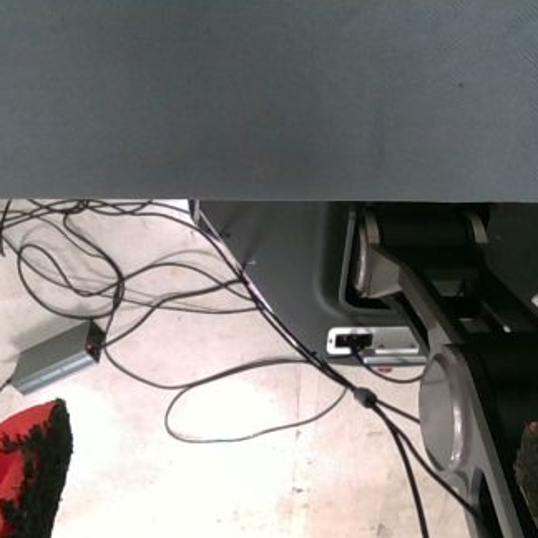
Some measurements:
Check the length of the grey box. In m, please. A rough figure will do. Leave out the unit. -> 0.2
